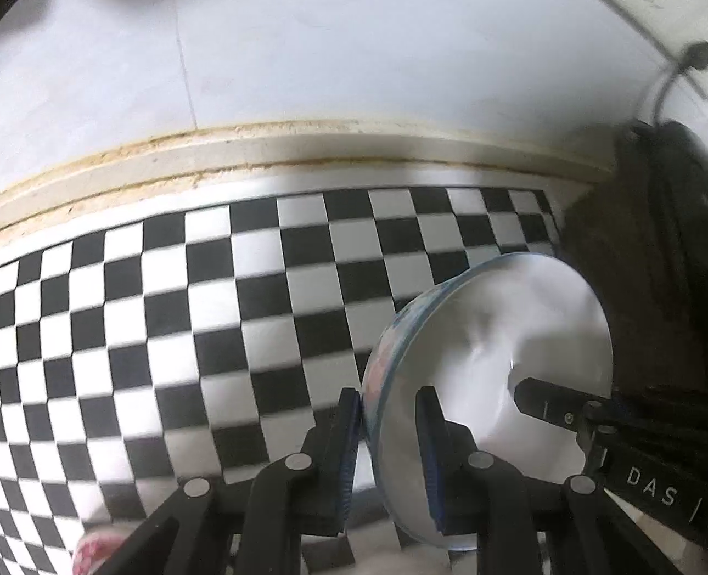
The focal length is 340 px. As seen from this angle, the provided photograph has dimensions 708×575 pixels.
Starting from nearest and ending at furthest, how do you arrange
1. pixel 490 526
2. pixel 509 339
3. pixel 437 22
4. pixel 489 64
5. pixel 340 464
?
pixel 490 526 → pixel 340 464 → pixel 509 339 → pixel 437 22 → pixel 489 64

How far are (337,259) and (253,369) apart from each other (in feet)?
0.390

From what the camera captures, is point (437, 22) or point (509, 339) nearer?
point (509, 339)

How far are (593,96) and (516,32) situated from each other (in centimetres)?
14.0

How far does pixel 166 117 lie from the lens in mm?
222

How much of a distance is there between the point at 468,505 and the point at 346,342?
0.729ft

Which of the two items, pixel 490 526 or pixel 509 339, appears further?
pixel 509 339

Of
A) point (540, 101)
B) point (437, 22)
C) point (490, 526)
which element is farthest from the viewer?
point (540, 101)

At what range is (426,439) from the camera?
0.087 m

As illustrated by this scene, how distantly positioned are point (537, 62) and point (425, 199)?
0.181 meters

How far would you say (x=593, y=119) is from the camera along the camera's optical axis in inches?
11.08

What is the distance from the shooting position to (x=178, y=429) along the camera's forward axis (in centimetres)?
23.4

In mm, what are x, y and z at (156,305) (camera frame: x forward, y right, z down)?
(254, -171, 13)

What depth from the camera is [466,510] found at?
0.195 feet

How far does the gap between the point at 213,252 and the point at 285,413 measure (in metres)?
0.149

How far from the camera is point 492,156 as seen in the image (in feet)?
1.142

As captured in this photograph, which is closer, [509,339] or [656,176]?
[509,339]

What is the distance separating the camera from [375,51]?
204 millimetres

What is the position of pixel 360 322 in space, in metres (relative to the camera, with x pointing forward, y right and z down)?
(0.287, 0.006, 0.030)

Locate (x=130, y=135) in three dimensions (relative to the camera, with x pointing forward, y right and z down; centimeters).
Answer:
(22.5, -19.9, -13.5)

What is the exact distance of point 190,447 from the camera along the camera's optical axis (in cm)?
23.2

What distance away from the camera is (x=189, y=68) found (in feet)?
0.596

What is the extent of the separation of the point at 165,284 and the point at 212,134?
0.136 m
